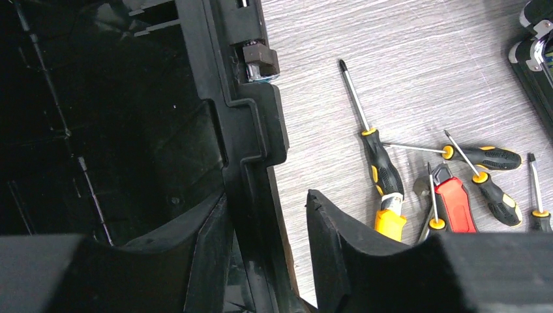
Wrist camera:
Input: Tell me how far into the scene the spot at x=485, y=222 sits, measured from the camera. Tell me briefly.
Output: Roughly 33.9 cm.
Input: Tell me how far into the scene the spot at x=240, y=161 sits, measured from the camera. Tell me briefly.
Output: Roughly 11.2 cm.
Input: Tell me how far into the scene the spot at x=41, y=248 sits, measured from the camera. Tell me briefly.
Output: Roughly 3.3 cm.
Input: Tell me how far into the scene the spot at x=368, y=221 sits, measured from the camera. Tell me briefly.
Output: Roughly 31.3 cm.
